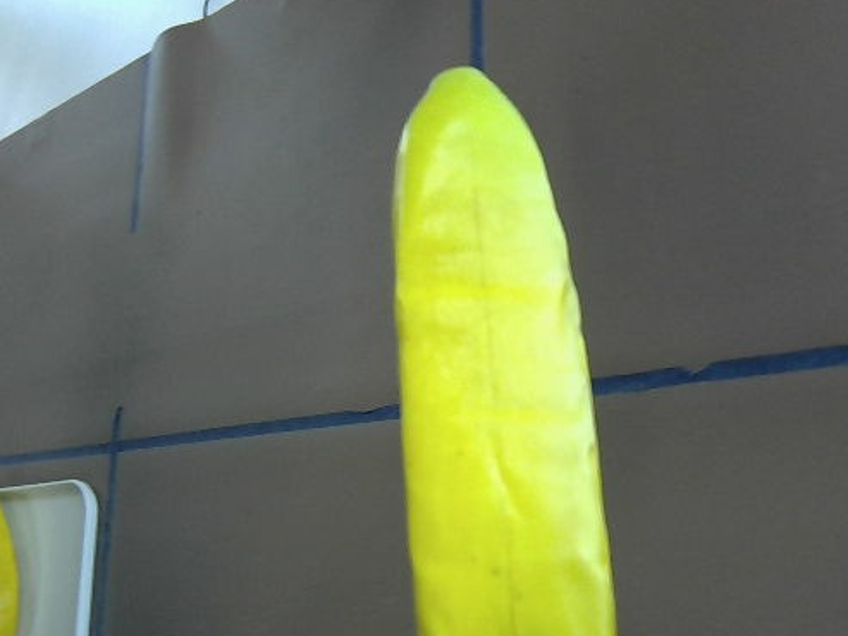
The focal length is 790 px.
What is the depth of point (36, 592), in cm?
74.8
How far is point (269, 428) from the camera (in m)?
0.600
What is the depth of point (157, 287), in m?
0.721
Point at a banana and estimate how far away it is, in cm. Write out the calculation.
Location: (510, 550)
Opposite edges: (403, 445), (593, 428)
Size in the image = √((593 - 403)² + (445 - 428)²) = 191 px
Physical size ≈ 2.9 cm
Distance = focal length × physical size / size in the image = 790 × 2.9 / 191 = 12.0 cm
